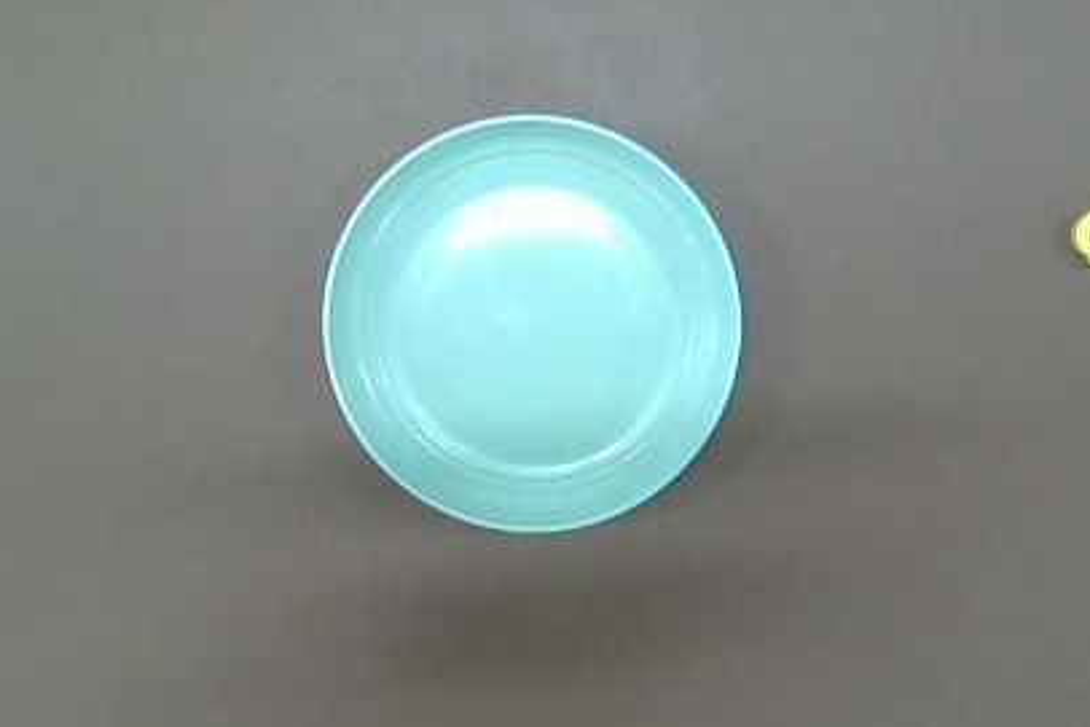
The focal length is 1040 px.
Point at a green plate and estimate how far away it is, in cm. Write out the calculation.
Position in the image: (535, 301)
Endpoints: (323, 323), (739, 323)
Size in the image = 739 − 323 = 416 px
Physical size ≈ 19.7 cm
Depth = focal length × physical size ÷ size in the image = 1040 × 19.7 ÷ 416 = 49.2 cm
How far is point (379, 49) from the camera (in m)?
0.494
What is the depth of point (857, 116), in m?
0.497
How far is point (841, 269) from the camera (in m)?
0.510
